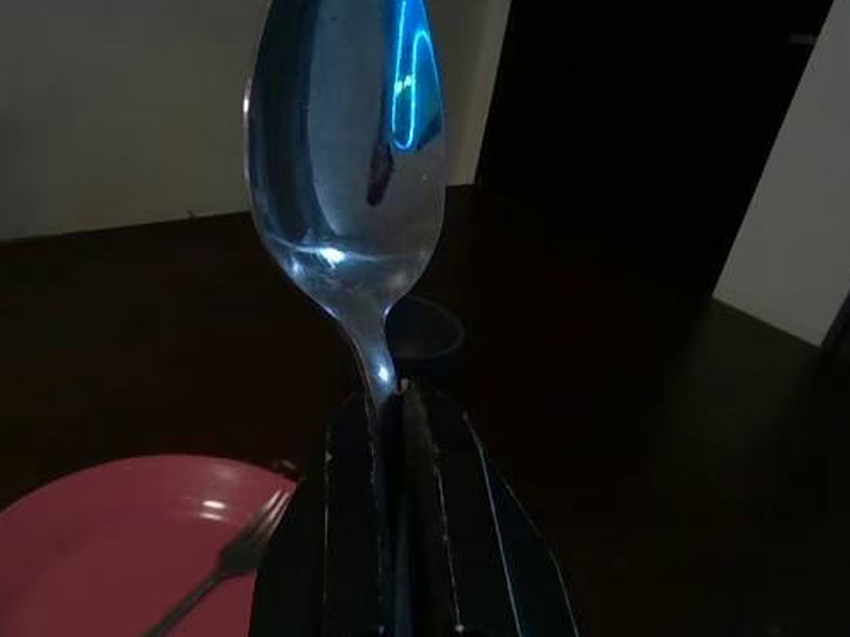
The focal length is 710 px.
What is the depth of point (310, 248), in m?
0.120
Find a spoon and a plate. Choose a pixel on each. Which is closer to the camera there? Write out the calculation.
Spoon: at (344, 95), depth ≈ 11.7 cm
Plate: at (85, 562), depth ≈ 33.8 cm
Compare the depths: 11.7 < 33.8
Closer to the camera: spoon
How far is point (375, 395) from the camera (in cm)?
11.0
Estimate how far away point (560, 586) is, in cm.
7.0
